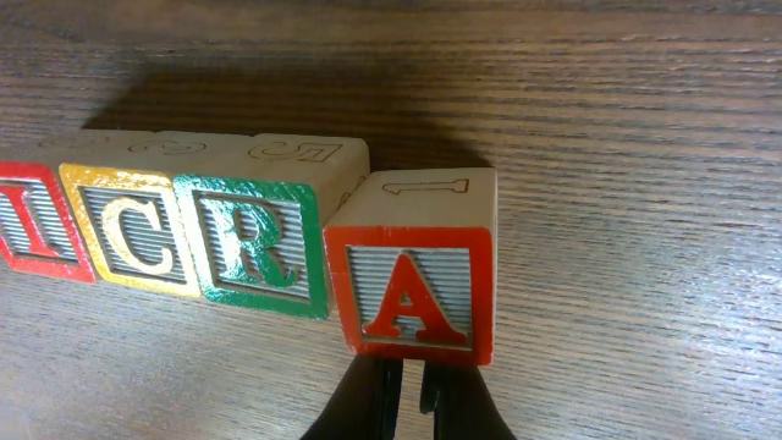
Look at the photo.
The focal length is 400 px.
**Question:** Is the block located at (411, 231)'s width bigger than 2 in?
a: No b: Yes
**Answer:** a

